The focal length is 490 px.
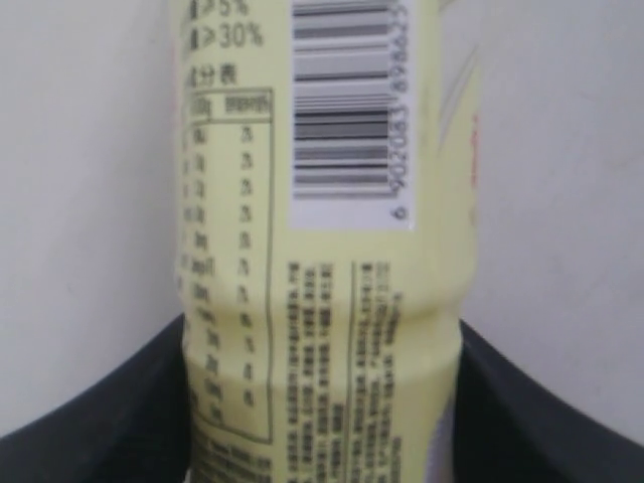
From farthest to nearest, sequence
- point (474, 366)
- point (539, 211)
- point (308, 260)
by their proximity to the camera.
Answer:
point (539, 211)
point (474, 366)
point (308, 260)

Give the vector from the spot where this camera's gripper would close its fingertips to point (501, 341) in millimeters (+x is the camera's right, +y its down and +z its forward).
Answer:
(46, 0, 10)

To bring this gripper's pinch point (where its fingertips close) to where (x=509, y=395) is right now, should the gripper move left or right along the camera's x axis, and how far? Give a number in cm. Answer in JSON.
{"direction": "right", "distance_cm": 3.0}

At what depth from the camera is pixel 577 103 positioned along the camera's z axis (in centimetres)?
12.5

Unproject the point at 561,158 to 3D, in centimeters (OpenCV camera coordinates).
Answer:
(6.1, -1.5, 12.6)

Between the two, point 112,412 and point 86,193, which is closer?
point 112,412

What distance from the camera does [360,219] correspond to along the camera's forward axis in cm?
7.2

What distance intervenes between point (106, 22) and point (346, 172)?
0.107 m

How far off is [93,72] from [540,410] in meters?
0.139

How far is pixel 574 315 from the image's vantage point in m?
0.127

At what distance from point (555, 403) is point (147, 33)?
0.133 metres

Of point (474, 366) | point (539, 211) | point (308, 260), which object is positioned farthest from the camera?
point (539, 211)

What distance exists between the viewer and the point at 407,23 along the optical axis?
0.072m

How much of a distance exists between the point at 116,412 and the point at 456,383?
60 mm

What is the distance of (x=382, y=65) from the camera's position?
7.2 centimetres

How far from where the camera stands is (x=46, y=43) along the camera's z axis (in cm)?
14.5

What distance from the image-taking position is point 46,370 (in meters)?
0.148

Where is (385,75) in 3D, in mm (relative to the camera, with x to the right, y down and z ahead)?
(10, -21, 72)

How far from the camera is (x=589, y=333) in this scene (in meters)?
0.127

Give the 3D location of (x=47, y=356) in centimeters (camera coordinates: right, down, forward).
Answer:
(-8.0, 4.1, 14.7)

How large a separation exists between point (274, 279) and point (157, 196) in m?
0.082

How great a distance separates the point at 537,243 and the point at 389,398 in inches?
2.84

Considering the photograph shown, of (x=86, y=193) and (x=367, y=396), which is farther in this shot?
(x=86, y=193)

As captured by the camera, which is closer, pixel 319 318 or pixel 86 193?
pixel 319 318

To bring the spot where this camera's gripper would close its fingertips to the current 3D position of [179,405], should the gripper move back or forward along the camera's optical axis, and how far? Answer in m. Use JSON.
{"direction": "back", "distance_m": 0.023}

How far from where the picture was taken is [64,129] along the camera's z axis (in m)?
0.145

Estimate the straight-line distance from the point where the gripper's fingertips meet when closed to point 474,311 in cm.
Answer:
4.1
